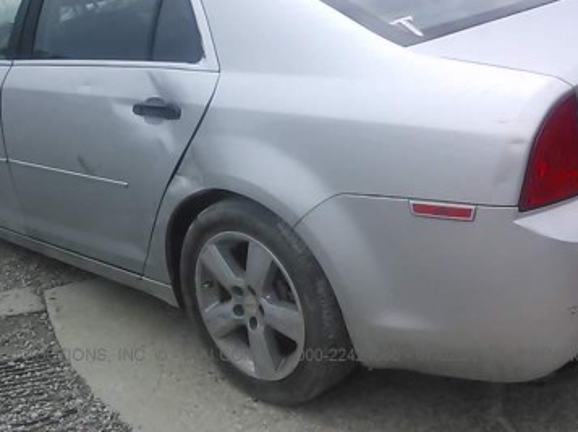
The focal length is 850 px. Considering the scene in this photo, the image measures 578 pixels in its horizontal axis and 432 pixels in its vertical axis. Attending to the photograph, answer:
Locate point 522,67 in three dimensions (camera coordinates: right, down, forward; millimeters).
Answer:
(610, -390, 2217)

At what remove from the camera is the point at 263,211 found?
2580 millimetres

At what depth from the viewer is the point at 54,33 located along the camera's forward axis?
334cm

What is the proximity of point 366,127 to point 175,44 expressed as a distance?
90 cm

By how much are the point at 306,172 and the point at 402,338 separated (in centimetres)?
53

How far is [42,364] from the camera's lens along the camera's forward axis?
3.16 metres

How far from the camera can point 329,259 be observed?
2.42 m

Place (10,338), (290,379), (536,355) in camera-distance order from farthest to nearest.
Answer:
(10,338) → (290,379) → (536,355)

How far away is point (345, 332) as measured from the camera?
255 centimetres

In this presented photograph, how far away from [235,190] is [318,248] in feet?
1.11

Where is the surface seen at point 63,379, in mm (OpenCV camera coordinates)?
(-796, 576, 3061)

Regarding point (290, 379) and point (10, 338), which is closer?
point (290, 379)

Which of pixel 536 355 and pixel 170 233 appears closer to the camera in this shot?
pixel 536 355

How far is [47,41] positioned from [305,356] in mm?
1674

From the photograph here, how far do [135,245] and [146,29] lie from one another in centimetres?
77

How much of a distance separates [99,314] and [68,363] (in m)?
0.36

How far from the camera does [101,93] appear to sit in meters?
3.02

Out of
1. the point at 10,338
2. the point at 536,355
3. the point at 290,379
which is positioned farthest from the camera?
the point at 10,338

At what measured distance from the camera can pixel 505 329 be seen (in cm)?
223

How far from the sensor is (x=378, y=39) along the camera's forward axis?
2.43 m

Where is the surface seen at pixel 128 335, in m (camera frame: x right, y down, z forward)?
(-0.62, 0.46, 3.34)

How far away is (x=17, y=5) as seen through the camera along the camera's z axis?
11.6 ft

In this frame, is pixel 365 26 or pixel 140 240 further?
pixel 140 240
